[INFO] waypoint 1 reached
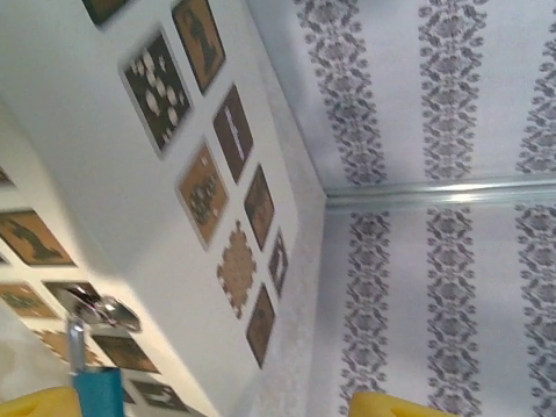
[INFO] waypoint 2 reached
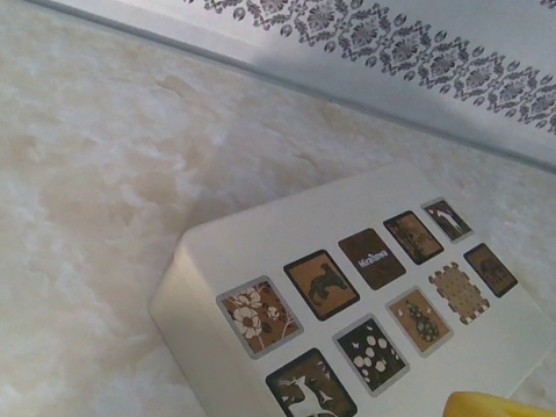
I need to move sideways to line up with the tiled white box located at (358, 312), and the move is 86 mm to the right.
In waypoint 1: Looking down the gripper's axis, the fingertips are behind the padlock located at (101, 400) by 60 mm.
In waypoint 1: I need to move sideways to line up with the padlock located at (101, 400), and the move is 43 mm to the left.
